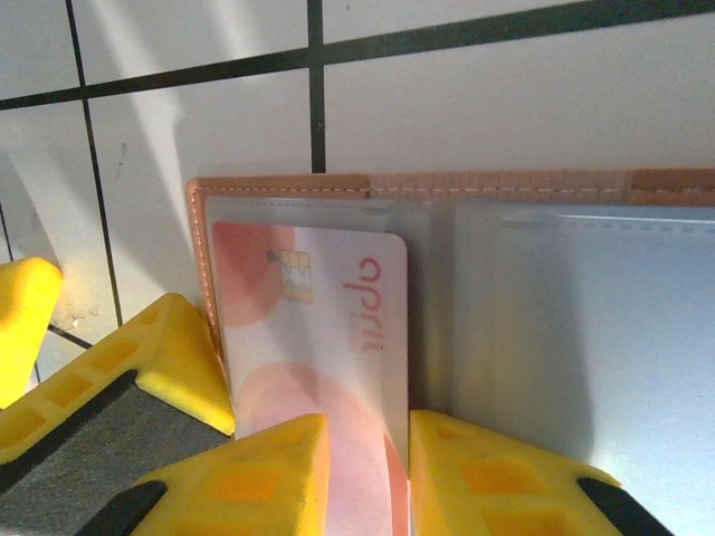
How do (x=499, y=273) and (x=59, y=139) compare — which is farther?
(x=59, y=139)

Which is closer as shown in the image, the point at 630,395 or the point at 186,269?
the point at 630,395

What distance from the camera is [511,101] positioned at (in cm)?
7.0

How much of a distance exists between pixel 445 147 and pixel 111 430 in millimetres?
87

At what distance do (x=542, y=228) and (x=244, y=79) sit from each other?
0.076 metres

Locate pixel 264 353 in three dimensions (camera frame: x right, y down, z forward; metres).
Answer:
(-0.023, 0.020, 0.108)

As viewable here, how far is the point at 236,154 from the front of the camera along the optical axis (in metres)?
0.109

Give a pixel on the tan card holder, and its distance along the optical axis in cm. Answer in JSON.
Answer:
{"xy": [279, 184], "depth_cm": 10.1}

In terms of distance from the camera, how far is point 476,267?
2.85 inches

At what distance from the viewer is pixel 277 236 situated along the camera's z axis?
96mm

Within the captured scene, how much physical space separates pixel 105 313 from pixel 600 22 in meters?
0.180

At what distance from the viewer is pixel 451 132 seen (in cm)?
7.7

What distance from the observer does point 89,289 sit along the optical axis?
0.175 meters

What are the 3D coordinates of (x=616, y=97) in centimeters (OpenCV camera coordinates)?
(3.7, -2.5, 6.2)

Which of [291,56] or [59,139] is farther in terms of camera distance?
[59,139]

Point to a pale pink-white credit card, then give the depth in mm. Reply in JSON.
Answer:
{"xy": [324, 324], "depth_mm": 94}

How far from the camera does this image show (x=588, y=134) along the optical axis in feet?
0.213

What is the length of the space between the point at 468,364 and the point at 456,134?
4.1 centimetres

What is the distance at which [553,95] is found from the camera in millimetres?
66
